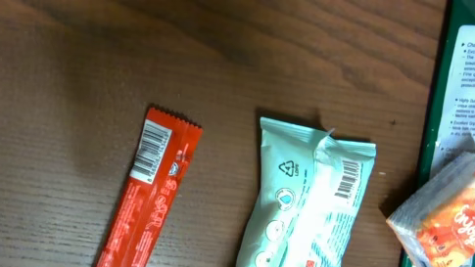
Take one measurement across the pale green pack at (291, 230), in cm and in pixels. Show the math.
True size ≈ 6.6 cm
Opposite edges: (249, 220), (347, 243)
Size in pixels = √((347 - 249)² + (243 - 220)²) = 101 px
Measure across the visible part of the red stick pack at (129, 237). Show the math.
True size ≈ 2.7 cm
Opposite edges: (110, 230), (153, 246)
Size in pixels = √((153 - 110)² + (246 - 230)²) = 46 px
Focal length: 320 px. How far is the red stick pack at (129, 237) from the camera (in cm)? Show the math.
Depth = focal length × true size / size in pixels = 320 × 2.7 / 46 = 18.8 cm
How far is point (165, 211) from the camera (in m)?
0.187
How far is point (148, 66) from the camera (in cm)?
17.7
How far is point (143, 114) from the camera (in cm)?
18.1
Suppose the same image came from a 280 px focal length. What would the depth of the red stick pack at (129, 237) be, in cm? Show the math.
Depth = focal length × true size / size in pixels = 280 × 2.7 / 46 = 16.4 cm
